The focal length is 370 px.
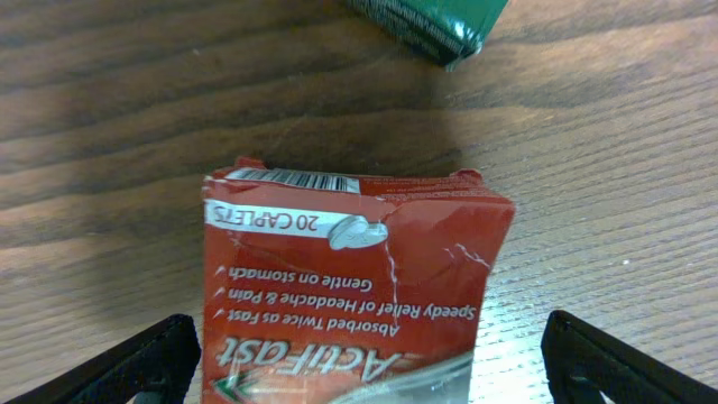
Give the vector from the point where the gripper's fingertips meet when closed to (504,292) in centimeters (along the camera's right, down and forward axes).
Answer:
(4.9, -0.4, 2.7)

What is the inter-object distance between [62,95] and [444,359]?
0.421 ft

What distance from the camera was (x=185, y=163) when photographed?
110 mm

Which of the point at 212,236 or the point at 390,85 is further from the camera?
the point at 390,85

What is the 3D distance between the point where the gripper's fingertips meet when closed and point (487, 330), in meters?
0.054

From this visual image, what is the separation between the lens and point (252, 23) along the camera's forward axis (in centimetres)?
10.5

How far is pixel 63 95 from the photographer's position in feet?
0.347

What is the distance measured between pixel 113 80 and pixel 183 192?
38mm

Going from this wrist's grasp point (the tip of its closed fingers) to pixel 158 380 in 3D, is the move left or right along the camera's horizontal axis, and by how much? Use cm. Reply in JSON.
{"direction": "left", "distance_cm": 4.4}

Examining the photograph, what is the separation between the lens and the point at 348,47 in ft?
0.352

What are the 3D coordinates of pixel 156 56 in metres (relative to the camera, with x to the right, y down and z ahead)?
(-0.060, -0.043, 0.105)

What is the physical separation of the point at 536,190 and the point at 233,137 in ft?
0.317

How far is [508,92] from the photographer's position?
111mm

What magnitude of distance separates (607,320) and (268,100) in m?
0.135

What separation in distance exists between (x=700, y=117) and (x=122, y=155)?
7.15 inches

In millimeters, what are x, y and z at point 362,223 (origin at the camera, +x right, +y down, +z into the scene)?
(0, 4, 79)

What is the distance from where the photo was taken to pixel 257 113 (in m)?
0.109

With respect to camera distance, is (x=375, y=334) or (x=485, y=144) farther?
(x=485, y=144)

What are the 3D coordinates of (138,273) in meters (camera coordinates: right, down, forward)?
(-0.071, 0.022, 0.115)

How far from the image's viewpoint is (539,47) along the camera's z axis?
110 millimetres

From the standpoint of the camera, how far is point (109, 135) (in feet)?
0.355

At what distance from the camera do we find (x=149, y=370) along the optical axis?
0.075m

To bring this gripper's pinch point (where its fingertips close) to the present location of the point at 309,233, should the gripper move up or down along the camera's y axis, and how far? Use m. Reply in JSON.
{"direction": "up", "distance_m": 0.027}

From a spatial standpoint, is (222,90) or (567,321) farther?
(222,90)

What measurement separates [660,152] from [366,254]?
107 millimetres
